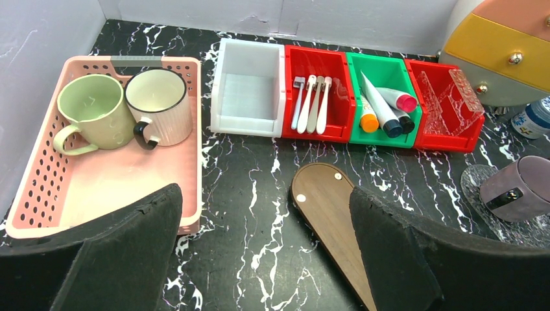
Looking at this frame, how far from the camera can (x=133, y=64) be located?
461mm

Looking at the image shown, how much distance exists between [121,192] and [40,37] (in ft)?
0.93

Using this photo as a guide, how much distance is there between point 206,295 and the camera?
1.196ft

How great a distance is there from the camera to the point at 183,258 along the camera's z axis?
1.262 feet

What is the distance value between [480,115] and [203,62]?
1.751 feet

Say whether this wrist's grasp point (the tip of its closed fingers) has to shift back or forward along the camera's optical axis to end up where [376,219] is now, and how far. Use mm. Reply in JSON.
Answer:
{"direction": "back", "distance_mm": 37}

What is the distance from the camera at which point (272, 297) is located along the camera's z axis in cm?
37.3

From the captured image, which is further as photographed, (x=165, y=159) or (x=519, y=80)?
(x=519, y=80)

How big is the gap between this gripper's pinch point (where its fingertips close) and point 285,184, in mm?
317

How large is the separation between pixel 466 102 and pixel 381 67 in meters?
0.17

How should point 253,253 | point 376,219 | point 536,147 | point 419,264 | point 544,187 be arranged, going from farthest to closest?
1. point 536,147
2. point 544,187
3. point 253,253
4. point 376,219
5. point 419,264

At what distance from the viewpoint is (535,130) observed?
0.57 meters

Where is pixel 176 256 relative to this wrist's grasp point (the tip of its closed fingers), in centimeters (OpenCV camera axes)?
(-12.6, 11.8, 23.6)

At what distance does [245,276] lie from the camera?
0.38 metres

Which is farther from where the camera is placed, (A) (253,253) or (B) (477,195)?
(B) (477,195)

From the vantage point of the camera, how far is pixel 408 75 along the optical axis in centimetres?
53.1

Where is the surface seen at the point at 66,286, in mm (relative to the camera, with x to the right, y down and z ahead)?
(-47, 30, 64)

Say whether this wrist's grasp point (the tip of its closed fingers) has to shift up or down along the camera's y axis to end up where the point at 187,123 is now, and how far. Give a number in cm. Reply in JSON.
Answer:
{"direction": "up", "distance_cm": 7.4}

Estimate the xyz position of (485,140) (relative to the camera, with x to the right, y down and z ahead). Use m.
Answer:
(0.448, -0.037, 0.576)

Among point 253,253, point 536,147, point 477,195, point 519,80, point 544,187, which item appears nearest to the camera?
point 253,253

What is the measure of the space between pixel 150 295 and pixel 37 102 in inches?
19.18

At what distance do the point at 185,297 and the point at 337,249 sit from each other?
0.21m

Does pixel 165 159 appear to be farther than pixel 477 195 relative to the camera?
No

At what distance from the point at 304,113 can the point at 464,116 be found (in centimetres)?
30.3

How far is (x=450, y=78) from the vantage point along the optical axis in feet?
1.82

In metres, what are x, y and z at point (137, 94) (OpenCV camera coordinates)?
(-0.200, -0.096, 0.419)

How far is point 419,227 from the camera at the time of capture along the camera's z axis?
0.09 metres
